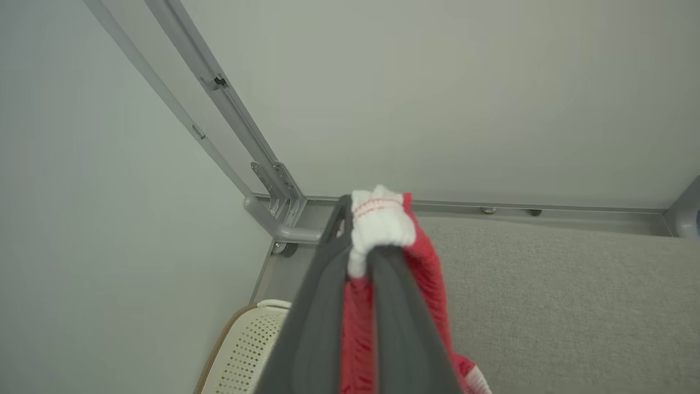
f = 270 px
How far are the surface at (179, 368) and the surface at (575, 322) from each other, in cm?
60.9
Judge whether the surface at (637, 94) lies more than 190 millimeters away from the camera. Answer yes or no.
Yes.
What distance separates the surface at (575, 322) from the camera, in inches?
9.4
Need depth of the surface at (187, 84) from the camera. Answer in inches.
19.4
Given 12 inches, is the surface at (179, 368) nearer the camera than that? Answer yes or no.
No.
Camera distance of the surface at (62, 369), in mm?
317
